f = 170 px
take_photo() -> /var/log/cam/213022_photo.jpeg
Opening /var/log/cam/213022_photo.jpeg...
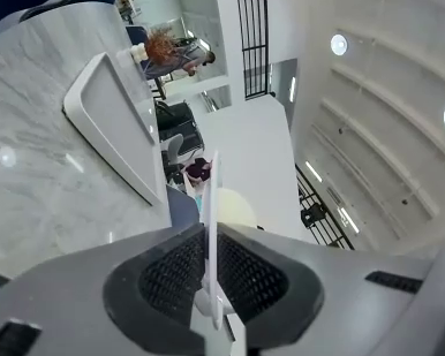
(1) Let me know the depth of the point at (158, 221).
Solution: 0.49m.
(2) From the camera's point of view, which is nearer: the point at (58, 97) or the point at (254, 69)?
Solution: The point at (58, 97).
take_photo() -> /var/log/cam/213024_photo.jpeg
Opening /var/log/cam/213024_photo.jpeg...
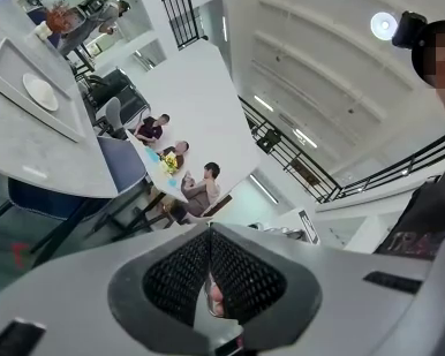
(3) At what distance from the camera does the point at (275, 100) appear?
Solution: 6.64m.
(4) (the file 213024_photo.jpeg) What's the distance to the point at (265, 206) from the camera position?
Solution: 4.69m.
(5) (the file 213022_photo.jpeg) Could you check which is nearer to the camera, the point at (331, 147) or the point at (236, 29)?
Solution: The point at (236, 29).
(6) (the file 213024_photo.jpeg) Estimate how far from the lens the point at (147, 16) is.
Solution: 2.79m.
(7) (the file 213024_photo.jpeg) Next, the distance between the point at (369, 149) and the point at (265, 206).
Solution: 3.41m.
